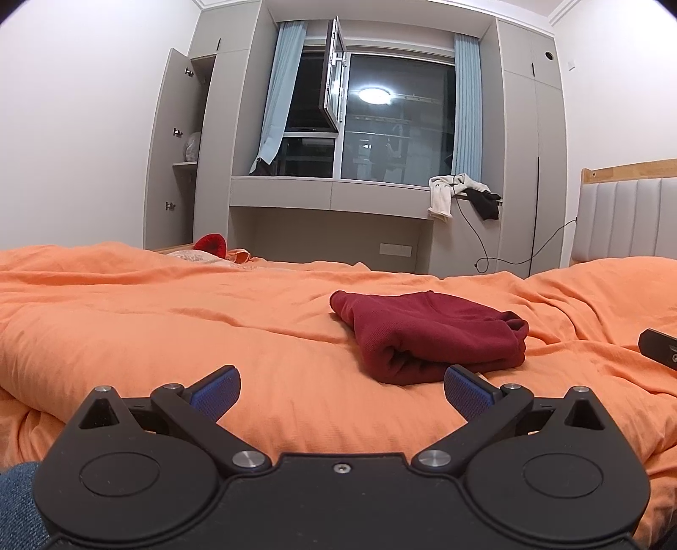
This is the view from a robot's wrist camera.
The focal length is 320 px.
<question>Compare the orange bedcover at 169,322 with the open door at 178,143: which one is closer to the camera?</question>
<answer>the orange bedcover</answer>
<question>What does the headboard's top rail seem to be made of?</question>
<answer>Light brown wood</answer>
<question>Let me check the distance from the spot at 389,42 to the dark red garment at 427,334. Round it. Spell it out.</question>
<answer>three hundred seven centimetres</answer>
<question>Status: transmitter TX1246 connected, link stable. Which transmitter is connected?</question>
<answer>Transmitter TX1246</answer>
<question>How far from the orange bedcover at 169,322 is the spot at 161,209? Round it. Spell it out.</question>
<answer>two hundred fourteen centimetres</answer>
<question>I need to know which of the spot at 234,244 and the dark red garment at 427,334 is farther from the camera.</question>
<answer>the spot at 234,244</answer>
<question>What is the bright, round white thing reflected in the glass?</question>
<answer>It is a ceiling light.</answer>
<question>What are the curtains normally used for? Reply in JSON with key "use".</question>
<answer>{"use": "covering the window for privacy and blocking light"}</answer>
